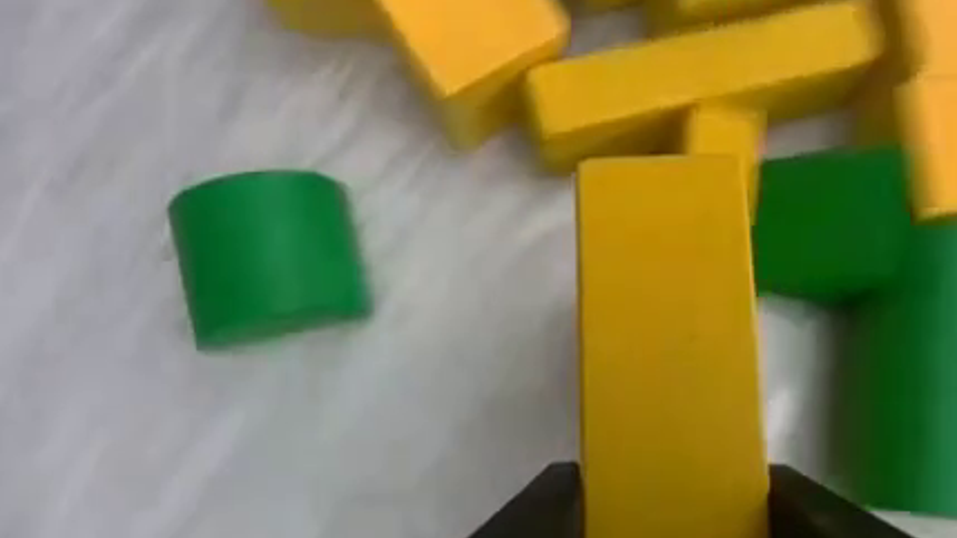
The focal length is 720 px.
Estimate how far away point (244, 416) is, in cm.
15.8
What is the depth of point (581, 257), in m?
0.100
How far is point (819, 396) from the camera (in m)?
0.171
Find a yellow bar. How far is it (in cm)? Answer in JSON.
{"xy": [670, 358], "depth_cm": 9.6}
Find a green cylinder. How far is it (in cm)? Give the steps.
Pixel: (271, 253)
Opposite edges: (181, 272), (355, 233)
Span in the image = √((355 − 181)² + (272 − 233)²) = 178 px
Physical span ≈ 3.5 cm
Distance = focal length × physical span / span in the image = 720 × 3.5 / 178 = 14.2 cm
